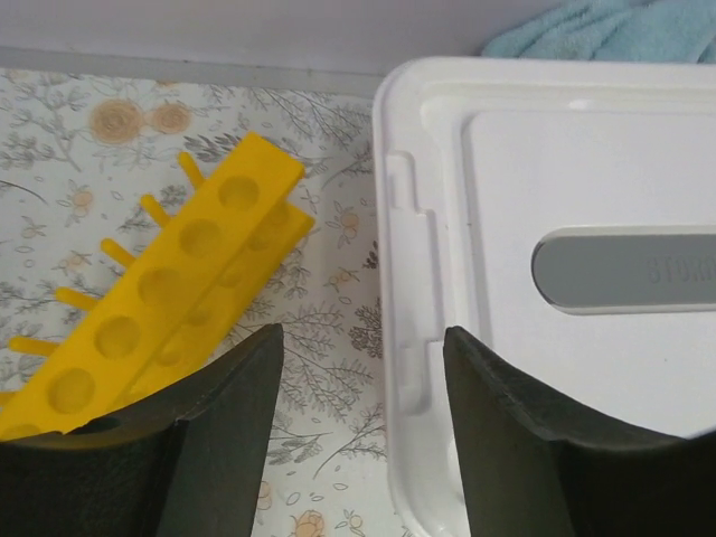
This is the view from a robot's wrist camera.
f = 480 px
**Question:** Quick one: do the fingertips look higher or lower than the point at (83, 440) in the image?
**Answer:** higher

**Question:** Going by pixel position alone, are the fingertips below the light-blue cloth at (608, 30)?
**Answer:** yes

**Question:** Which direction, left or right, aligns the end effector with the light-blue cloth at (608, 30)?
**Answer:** right

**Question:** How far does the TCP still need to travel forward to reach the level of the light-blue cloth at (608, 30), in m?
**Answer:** approx. 0.240 meters

